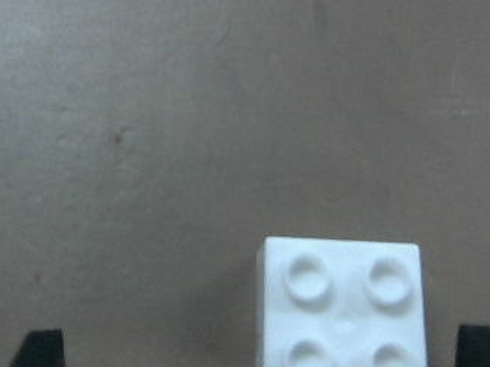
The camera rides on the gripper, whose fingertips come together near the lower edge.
lateral gap from the jaws to the block - right by 1.6 centimetres
gripper-frame vertical shift to the block - up by 1.9 centimetres
